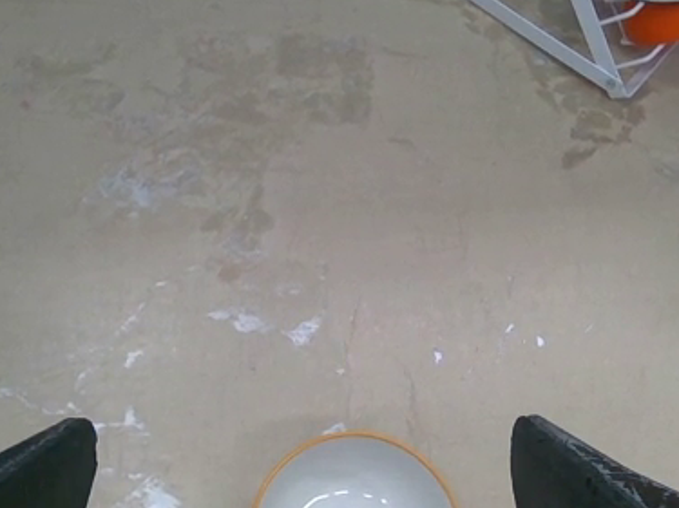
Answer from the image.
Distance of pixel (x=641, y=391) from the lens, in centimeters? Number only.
45.7

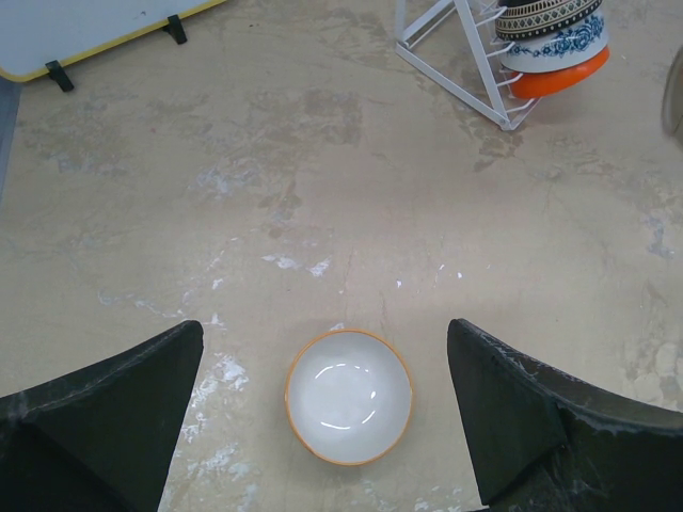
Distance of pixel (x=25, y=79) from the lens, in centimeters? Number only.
45.2

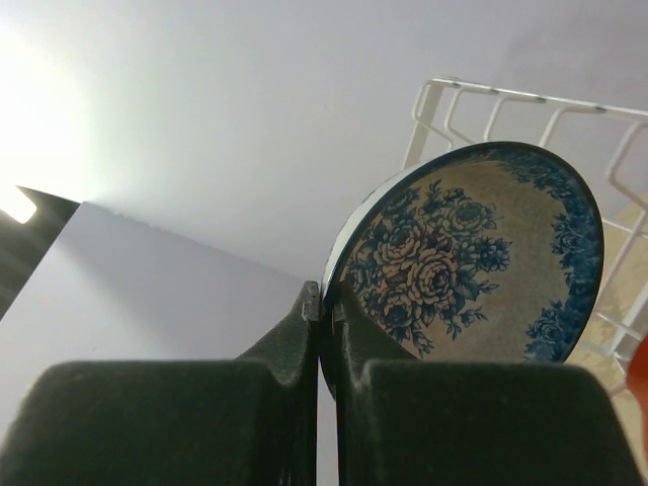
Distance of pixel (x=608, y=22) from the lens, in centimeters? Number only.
26.1

